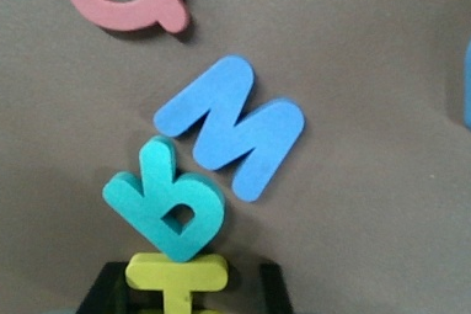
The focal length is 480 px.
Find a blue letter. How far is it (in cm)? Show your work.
Pixel: (268, 132)
Edges: (191, 85), (281, 161)
Size in pixels = sqrt((281 - 191)^2 + (161 - 85)^2) = 118 px
Actual size: about 3.4 cm
Distance = focal length * actual size / size in pixels = 480 * 3.4 / 118 = 13.8 cm
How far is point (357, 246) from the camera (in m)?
0.15
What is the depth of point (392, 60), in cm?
13.9
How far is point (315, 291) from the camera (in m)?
0.15
